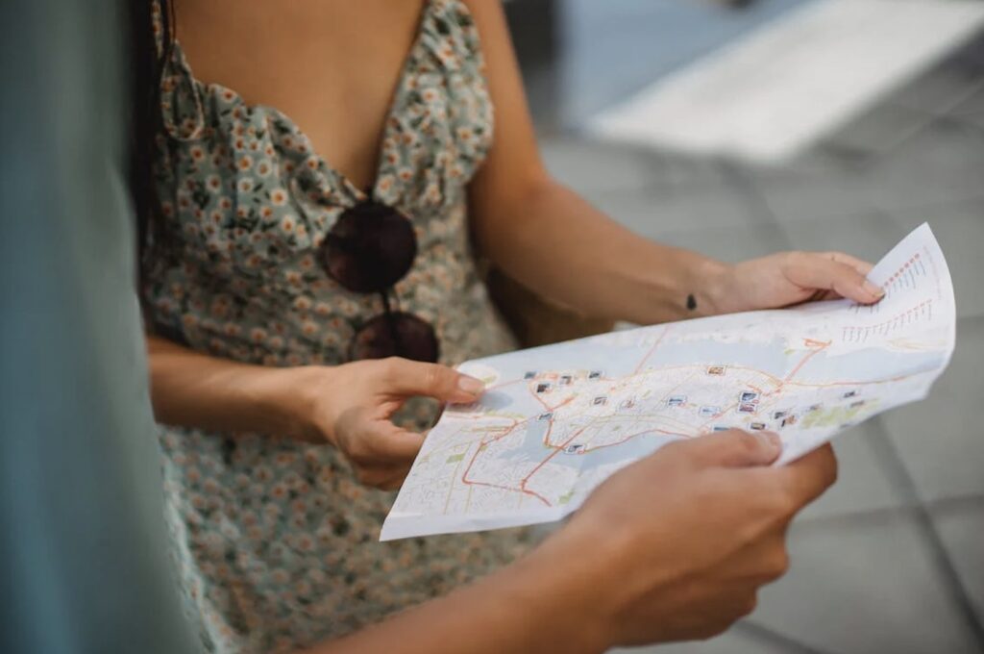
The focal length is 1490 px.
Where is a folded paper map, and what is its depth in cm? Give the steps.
Pixel: (675, 394)
Opposite edges: (404, 485), (954, 308)
Size in the image = √((954 - 404)² + (485 - 308)²) = 578 px
Physical size ≈ 33.4 cm
Depth = focal length · physical size / size in the image = 1490 · 33.4 / 578 = 86.1 cm
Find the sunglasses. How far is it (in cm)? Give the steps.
Pixel: (376, 269)
Opposite edges: (356, 206), (402, 356)
Size in the image = √((402 - 356)² + (356 - 206)²) = 157 px
Physical size ≈ 10.5 cm
Depth = focal length · physical size / size in the image = 1490 · 10.5 / 157 = 99.6 cm
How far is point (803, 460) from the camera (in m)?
0.794
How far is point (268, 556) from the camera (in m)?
1.060
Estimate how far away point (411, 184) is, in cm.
102.6
